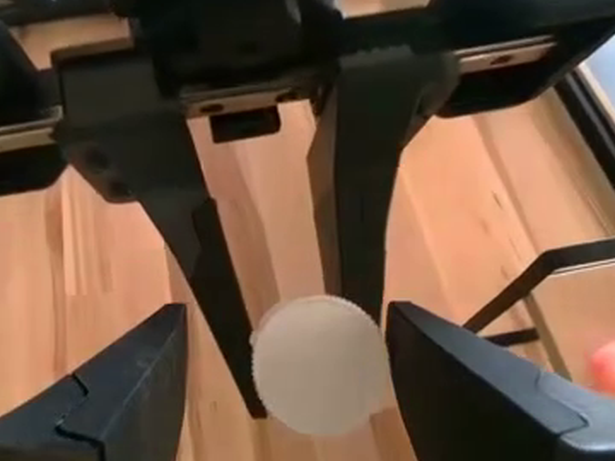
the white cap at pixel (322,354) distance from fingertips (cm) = 1.0
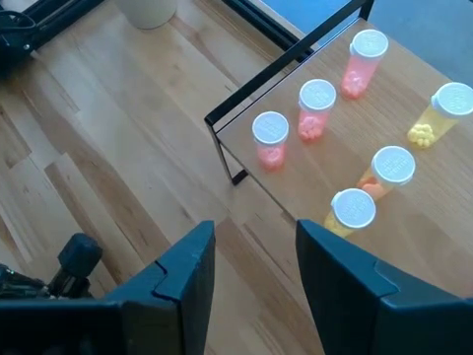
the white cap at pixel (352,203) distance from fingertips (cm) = 12.2
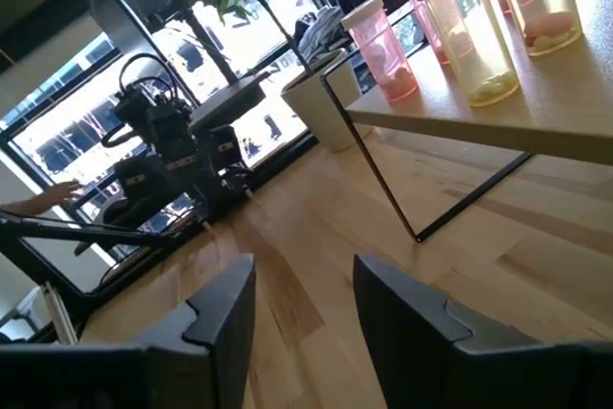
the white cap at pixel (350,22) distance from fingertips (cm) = 17.7
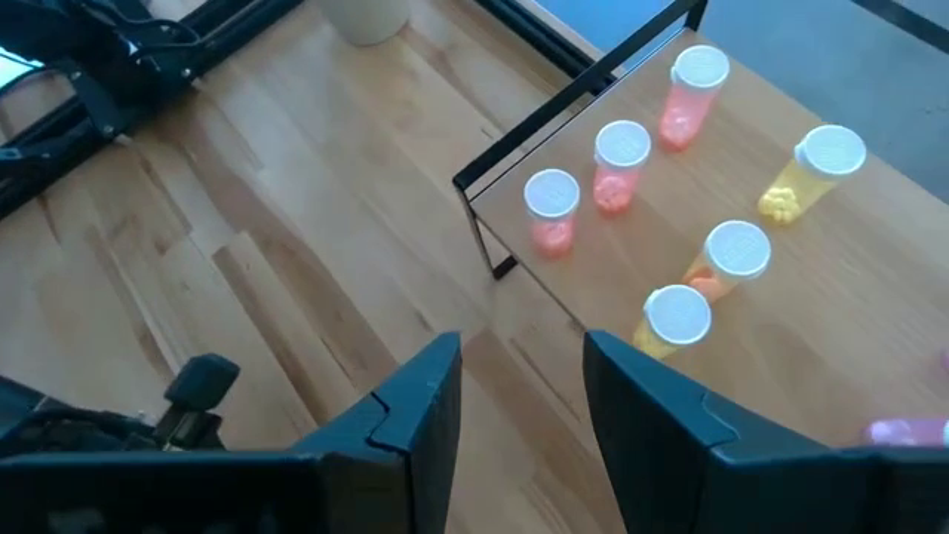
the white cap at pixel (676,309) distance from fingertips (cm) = 12.3
